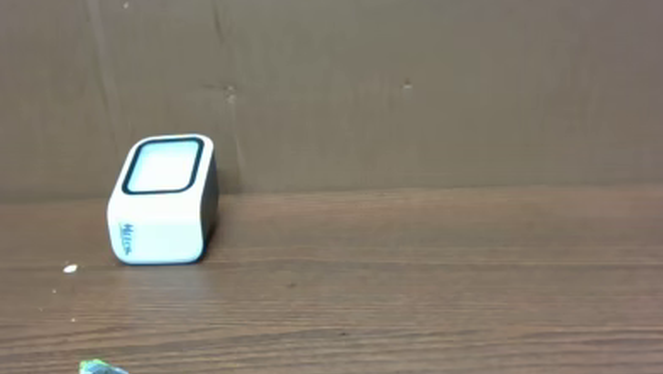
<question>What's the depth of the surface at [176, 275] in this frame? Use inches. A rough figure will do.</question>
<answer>approximately 19 in</answer>
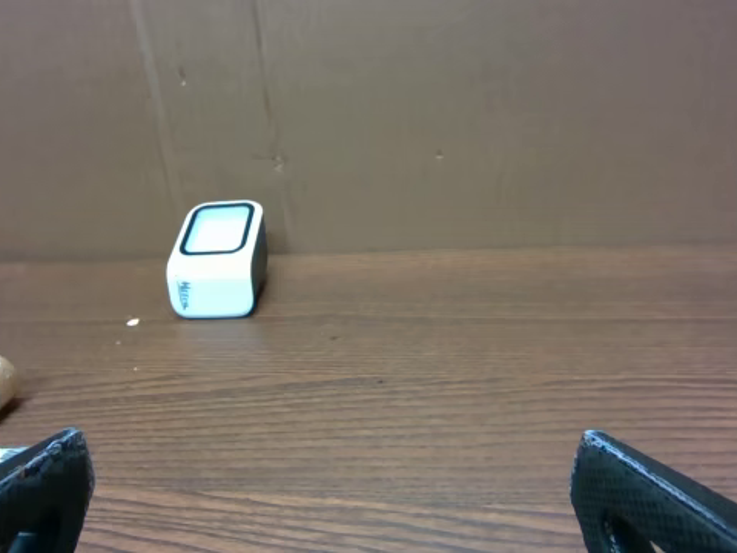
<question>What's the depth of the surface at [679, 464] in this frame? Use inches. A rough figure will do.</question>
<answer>approximately 13 in</answer>
